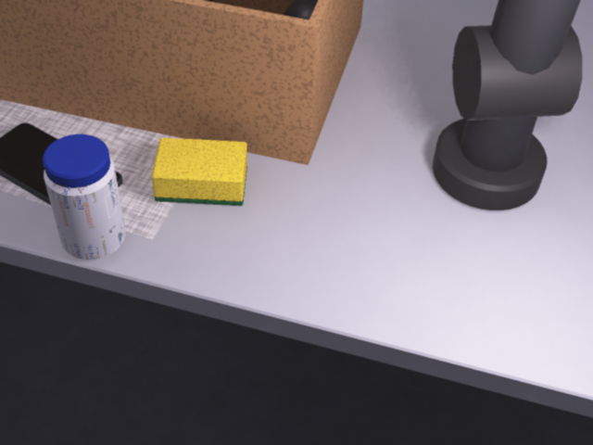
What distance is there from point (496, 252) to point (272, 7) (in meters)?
0.444

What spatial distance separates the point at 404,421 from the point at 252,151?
0.887 metres

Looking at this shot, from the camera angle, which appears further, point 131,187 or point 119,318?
point 119,318

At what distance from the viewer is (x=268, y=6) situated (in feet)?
3.437

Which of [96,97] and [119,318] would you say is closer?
[96,97]

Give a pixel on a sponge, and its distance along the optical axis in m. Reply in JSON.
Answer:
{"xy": [200, 171], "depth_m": 0.809}

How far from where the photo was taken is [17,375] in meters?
1.637

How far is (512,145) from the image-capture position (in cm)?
80.1

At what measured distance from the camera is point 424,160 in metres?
0.885

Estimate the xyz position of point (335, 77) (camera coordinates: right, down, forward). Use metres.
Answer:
(0.044, -0.161, 0.930)

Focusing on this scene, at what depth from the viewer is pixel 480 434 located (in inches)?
62.48

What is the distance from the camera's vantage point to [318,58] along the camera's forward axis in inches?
31.14

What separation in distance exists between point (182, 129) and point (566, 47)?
39.1 cm

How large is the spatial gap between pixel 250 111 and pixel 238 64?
57mm

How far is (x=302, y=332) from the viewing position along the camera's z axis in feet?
2.457

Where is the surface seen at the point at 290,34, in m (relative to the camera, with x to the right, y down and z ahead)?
(-0.005, -0.170, 0.761)

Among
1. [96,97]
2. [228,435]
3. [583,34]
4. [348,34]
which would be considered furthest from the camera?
[228,435]

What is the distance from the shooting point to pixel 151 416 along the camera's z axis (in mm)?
1588
